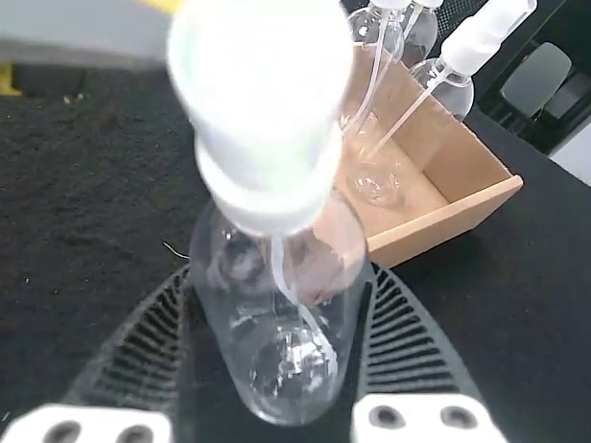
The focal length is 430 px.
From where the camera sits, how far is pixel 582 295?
0.982ft

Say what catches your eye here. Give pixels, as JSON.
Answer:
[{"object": "clear bottle", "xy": [272, 357]}]

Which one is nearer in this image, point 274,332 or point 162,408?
point 162,408

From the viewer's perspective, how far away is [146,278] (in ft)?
0.73

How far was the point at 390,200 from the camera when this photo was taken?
29.9 centimetres

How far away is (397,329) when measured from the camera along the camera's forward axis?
10.0 centimetres

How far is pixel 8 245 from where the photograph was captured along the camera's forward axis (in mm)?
212

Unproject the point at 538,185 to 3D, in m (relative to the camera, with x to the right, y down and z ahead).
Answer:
(0.198, -0.029, 0.361)

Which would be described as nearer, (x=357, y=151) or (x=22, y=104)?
(x=22, y=104)

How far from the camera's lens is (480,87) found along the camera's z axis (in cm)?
58.7

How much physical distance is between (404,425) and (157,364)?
0.05 metres

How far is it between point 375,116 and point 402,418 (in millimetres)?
242

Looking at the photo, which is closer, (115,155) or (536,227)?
(115,155)

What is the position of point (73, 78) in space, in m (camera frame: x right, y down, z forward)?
(-0.055, -0.035, 0.107)

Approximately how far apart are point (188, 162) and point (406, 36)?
0.16 meters

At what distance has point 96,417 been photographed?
7.6 centimetres

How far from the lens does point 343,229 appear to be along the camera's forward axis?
0.11 metres

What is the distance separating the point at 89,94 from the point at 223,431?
0.23 m
